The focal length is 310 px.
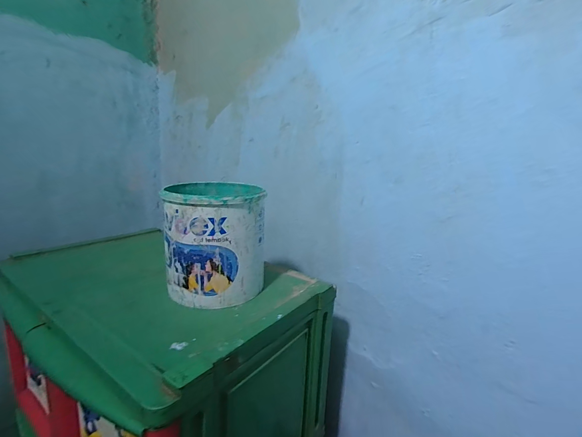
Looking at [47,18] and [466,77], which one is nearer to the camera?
[466,77]

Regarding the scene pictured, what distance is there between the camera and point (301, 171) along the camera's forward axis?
0.76m

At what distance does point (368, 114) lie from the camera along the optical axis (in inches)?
24.59

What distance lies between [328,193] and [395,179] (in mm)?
164

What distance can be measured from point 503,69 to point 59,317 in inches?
31.62

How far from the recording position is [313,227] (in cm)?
76.3

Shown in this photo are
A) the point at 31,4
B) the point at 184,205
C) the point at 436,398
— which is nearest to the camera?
the point at 184,205

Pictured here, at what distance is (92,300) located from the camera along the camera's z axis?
0.62 m

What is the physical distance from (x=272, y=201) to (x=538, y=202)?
563 mm

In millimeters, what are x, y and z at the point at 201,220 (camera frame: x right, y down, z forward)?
(-136, 3, 464)

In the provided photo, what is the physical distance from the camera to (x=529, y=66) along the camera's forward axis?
0.46 metres

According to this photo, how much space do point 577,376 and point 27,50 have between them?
1440 mm

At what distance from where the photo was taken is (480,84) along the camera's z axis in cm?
50.6

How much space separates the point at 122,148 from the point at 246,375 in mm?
999

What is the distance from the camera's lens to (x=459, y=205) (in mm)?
558

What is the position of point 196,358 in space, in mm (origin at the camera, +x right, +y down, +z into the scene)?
(-116, 171, 374)

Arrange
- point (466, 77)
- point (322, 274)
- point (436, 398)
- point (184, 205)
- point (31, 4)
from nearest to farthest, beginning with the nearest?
point (184, 205) < point (466, 77) < point (436, 398) < point (322, 274) < point (31, 4)

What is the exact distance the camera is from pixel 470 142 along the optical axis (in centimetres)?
53.1

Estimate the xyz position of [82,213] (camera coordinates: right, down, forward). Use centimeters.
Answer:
(-66.3, -1.5, 97.0)

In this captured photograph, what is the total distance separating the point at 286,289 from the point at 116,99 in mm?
913

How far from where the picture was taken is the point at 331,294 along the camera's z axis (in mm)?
577

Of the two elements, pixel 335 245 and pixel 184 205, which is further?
pixel 335 245

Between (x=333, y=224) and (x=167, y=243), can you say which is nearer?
(x=167, y=243)
